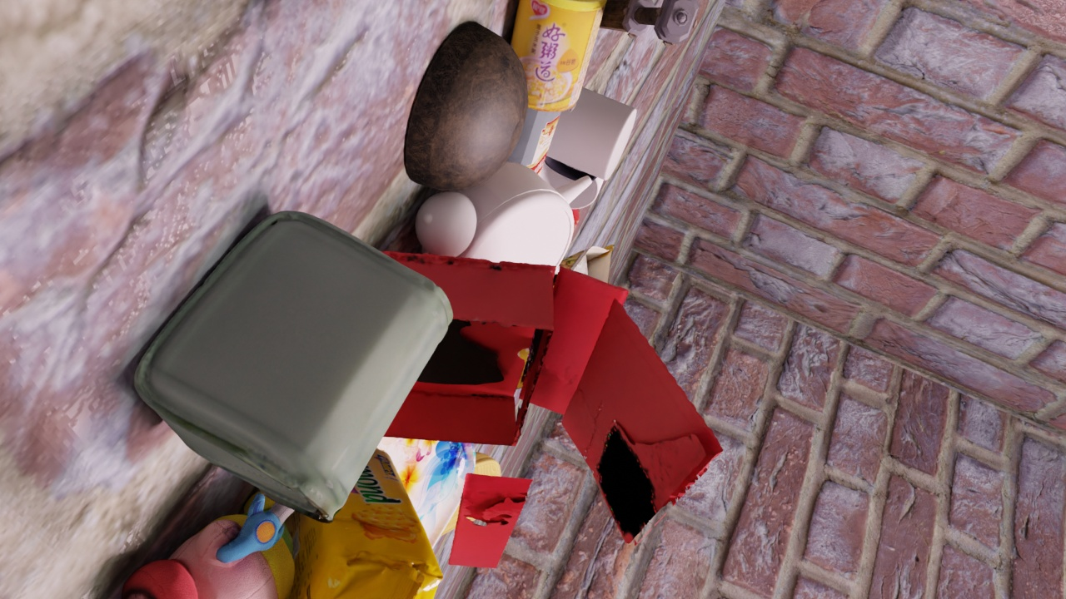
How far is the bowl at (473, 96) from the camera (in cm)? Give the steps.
Edge pixels: (491, 31), (437, 191)
Actual span ≈ 12.2 cm
Span in the image = √((491 − 437)² + (191 − 31)²) = 169 px
Focal length ≈ 760 px
Depth = focal length × actual span / span in the image = 760 × 12.2 / 169 = 54.9 cm
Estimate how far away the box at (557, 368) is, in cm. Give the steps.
Edge pixels: (385, 433), (713, 433)
Actual span ≈ 25.9 cm
Span in the image = 713 − 385 = 328 px
Depth = focal length × actual span / span in the image = 760 × 25.9 / 328 = 60.0 cm
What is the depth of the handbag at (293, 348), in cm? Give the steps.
Edge pixels: (356, 238), (219, 467)
Actual span ≈ 13.2 cm
Span in the image = √((356 − 219)² + (467 − 238)²) = 267 px
Depth = focal length × actual span / span in the image = 760 × 13.2 / 267 = 37.6 cm
